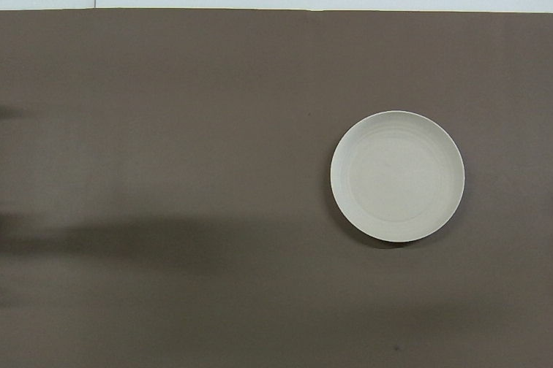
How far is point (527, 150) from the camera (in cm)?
87.5
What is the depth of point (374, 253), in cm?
85.1
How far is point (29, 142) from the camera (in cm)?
87.7
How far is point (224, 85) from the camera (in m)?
0.89
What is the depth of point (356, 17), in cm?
89.4
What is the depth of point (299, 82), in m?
0.89
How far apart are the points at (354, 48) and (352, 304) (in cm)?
45.1
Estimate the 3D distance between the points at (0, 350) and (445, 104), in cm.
86.7
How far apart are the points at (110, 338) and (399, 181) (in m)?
0.56
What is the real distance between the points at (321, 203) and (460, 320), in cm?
30.7
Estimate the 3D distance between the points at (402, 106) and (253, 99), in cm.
26.3
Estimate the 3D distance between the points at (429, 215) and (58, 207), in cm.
62.9
